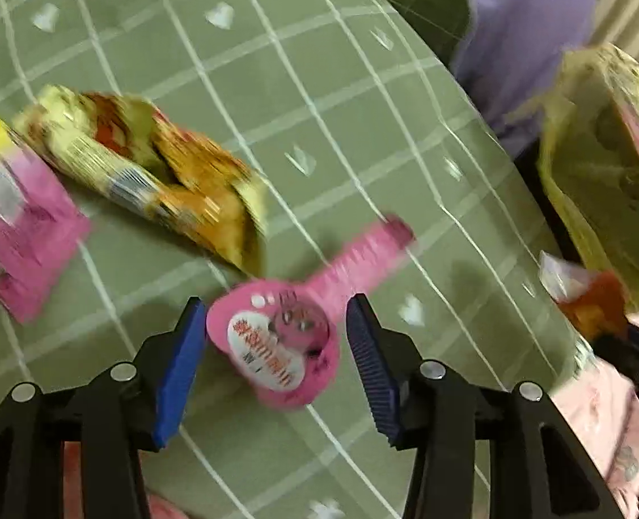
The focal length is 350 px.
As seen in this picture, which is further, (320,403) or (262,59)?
(262,59)

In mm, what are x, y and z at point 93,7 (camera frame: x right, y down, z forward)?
(-117, -133, 120)

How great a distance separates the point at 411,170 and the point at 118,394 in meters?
0.192

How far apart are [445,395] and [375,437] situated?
3.36 inches

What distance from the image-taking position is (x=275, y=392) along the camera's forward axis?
0.375 feet

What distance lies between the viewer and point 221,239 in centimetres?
13.0

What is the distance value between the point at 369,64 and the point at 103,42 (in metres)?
0.161

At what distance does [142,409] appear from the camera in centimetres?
6.6

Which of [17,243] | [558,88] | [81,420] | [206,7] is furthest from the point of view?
[558,88]

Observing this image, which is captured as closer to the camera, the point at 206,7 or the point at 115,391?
the point at 115,391

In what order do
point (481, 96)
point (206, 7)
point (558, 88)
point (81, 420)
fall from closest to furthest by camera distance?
point (81, 420), point (206, 7), point (558, 88), point (481, 96)

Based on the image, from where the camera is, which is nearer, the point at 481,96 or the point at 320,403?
the point at 320,403

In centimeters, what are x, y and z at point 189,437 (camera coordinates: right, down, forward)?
(-4.8, 7.1, 11.6)

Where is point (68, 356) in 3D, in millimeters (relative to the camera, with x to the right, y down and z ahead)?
(-97, 42, 109)

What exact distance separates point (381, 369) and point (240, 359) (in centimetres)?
5.1

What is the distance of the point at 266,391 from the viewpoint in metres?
0.114

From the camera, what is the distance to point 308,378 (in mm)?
117

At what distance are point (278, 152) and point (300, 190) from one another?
2.5 centimetres

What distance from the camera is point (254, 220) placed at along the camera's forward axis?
12.8 centimetres

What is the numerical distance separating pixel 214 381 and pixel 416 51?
24.3cm

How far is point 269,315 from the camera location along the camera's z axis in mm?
123

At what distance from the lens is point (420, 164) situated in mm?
207

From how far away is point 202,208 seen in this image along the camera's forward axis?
123mm
